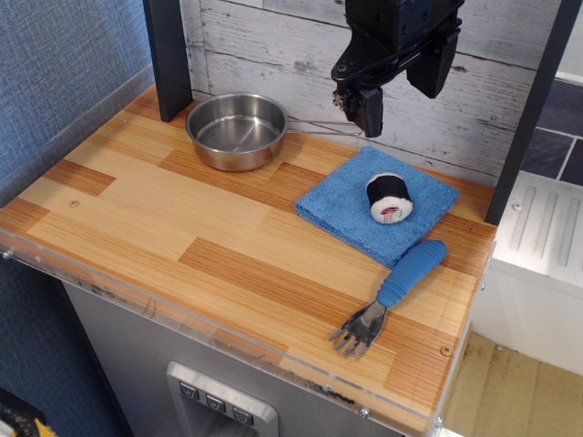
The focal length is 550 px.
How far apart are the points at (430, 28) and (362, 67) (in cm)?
5.2
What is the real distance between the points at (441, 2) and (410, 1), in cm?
5.6
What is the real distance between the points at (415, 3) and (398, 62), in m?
0.05
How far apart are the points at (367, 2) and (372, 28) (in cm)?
1.7
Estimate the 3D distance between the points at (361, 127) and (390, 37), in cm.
7.5
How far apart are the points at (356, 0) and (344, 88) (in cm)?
5.2
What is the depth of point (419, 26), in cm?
32.5
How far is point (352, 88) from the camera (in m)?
0.34
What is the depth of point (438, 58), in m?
0.36
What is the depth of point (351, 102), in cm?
34.5
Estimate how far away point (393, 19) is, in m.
0.31
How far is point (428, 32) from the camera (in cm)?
33.6
